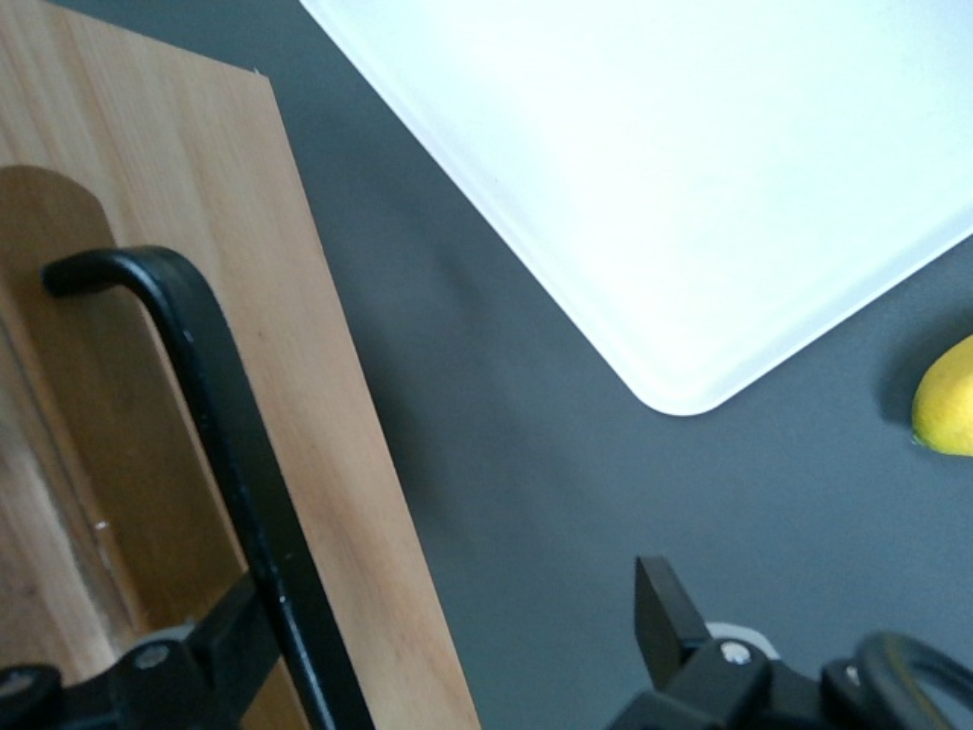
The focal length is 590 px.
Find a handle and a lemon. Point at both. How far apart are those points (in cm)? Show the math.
Handle: pixel (227, 440), depth ≈ 11.4 cm
Lemon: pixel (952, 399), depth ≈ 28.1 cm
Gap in the image plane ≈ 27.4 cm
Depth gap = 28.1 − 11.4 = 16.7 cm
Straight-line distance = √(gap in the image plane² + depth gap²) = √(27.4² + 16.7²) = 32.1 cm
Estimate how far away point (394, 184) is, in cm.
38.2
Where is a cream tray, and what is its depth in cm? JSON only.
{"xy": [683, 152], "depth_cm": 32.1}
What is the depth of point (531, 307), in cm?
37.5
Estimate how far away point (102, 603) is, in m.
0.118
